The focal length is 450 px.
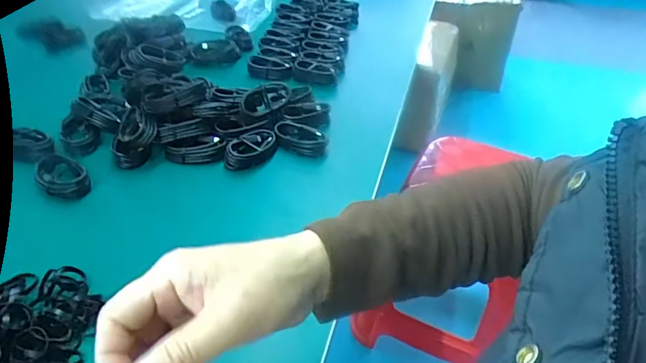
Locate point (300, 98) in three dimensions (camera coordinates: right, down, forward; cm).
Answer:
(-3.1, -11.7, 63.4)

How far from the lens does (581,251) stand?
0.177 m

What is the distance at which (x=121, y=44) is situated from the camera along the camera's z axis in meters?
0.700

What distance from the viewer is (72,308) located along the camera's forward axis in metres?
0.368

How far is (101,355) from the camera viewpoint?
8.84 inches

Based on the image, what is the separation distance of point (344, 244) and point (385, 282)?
0.050m

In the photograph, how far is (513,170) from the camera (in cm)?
34.4

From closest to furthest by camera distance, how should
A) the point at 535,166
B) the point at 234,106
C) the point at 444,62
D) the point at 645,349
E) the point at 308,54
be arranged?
1. the point at 645,349
2. the point at 535,166
3. the point at 234,106
4. the point at 308,54
5. the point at 444,62

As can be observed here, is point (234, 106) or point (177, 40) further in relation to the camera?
point (177, 40)

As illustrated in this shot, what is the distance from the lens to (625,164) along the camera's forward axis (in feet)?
0.576

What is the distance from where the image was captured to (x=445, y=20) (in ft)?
5.754

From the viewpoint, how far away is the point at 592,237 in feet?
0.574

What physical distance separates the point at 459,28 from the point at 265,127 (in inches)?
59.48

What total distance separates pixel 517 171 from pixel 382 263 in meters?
0.138

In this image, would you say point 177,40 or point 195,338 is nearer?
point 195,338

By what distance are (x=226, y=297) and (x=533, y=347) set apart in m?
0.139

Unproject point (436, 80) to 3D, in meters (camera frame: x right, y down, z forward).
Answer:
(0.417, -0.372, 1.656)

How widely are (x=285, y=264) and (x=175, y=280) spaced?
58 mm

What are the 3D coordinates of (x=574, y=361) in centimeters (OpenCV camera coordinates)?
(8.9, 6.3, 15.8)

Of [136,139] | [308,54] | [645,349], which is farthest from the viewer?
[308,54]

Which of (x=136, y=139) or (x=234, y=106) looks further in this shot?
(x=234, y=106)

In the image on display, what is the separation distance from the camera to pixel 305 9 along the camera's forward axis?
34.49 inches

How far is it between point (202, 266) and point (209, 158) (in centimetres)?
32.8
